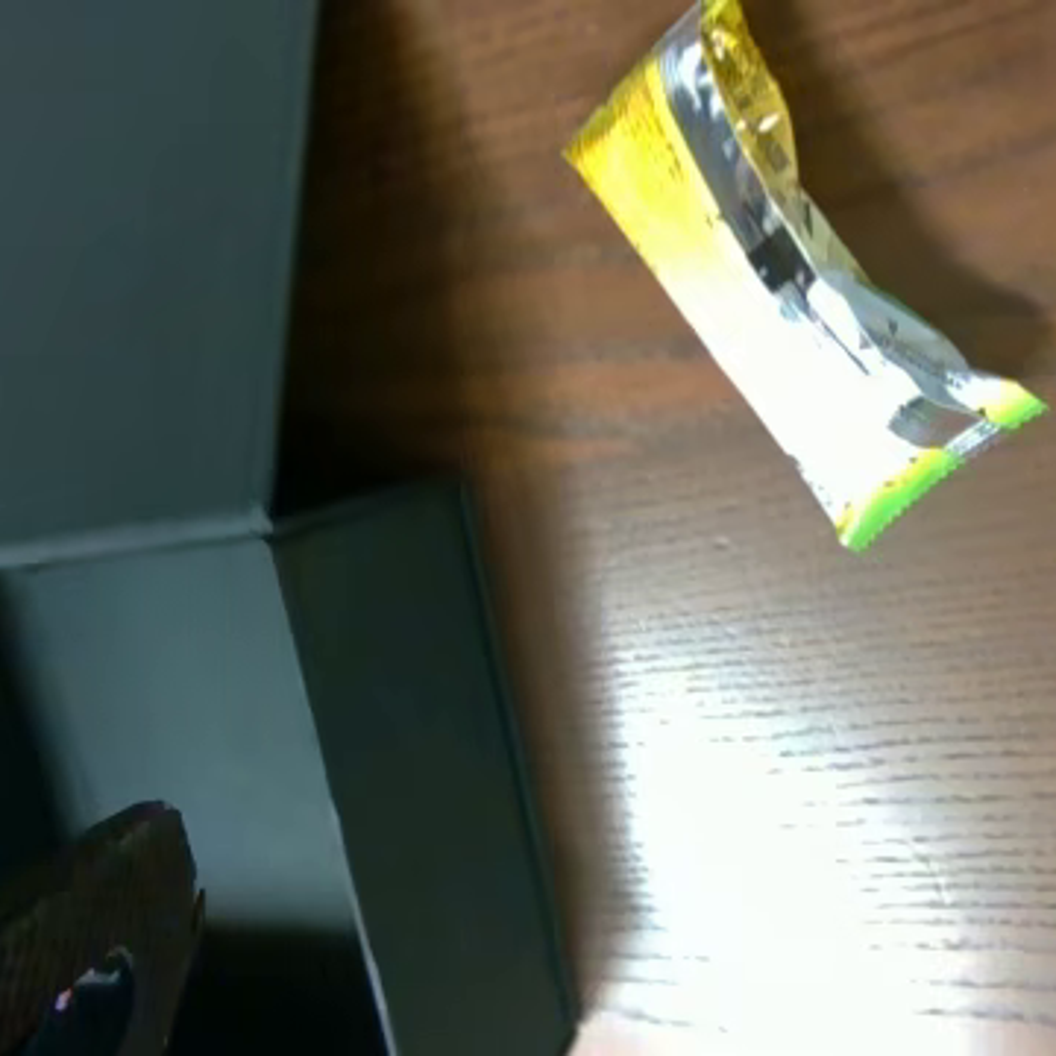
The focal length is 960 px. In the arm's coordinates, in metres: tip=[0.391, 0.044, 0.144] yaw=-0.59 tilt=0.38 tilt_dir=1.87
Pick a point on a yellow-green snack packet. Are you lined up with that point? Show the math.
Yellow-green snack packet: at (866, 394)
Where the gripper would land: (826, 551)
Gap right in the picture ≈ 0.010 m
Gap up in the picture ≈ 0.042 m
Picture right, in the arm's axes = (cos(yaw), sin(yaw)) = (cos(-0.59), sin(-0.59)) = (0.831, -0.556)
Picture up, in the arm's axes = (-sin(yaw), cos(yaw)) = (0.556, 0.831)
Move = gap right × picture right + gap up × picture up = 0.010 × (0.831, -0.556) + 0.042 × (0.556, 0.831) = (0.032, 0.029) m
Target = tip + move = (0.391, 0.044) + (0.032, 0.029) = (0.423, 0.073) m
Distance to move = √(0.032² + 0.029²) = 0.043 m
Lined up (within 0.02 m)? 0.043 ≥ 0.02, so no
